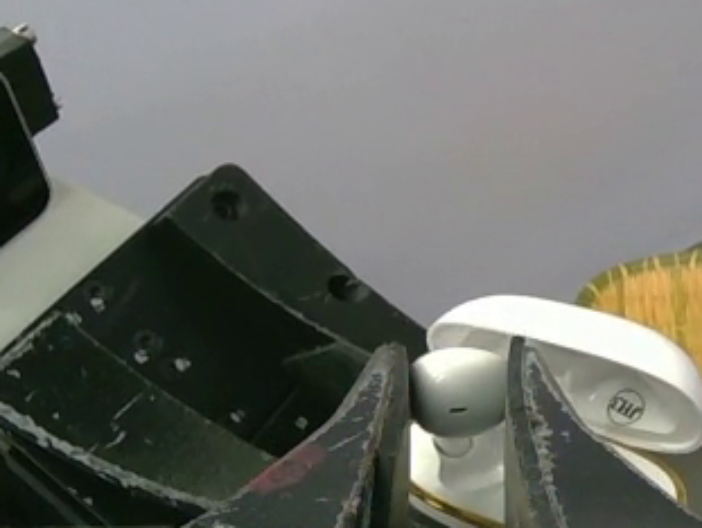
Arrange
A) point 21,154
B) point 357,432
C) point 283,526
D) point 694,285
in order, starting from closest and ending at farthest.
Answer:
point 283,526, point 357,432, point 21,154, point 694,285

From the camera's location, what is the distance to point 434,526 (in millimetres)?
157

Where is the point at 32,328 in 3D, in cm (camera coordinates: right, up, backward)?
(-6.1, -1.2, -18.4)

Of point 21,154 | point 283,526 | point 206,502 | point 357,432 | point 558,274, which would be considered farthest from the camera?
point 558,274

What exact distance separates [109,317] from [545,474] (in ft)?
0.421

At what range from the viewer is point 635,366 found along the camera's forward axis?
14.1 cm

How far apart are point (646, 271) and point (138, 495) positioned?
0.552 metres

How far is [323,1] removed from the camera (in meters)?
0.612

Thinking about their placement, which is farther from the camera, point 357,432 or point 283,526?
point 357,432

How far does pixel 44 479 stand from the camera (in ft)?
0.635

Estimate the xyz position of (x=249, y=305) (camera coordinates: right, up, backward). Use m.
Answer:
(-0.022, -0.009, -0.203)

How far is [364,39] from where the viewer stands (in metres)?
0.629

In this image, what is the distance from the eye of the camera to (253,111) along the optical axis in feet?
2.073

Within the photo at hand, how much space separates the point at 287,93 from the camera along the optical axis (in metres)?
0.632

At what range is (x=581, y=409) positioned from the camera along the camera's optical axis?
0.154m

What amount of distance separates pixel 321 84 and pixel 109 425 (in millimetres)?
485

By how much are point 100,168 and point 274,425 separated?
0.451 metres

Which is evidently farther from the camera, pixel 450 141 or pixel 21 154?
pixel 450 141

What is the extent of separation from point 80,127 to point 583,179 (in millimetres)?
385

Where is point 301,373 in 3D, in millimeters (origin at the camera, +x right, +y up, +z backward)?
(-11, -25, -208)

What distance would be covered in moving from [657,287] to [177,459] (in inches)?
21.31

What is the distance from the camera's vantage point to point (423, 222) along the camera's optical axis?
69.7 centimetres

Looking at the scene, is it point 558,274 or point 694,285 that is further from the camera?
point 558,274
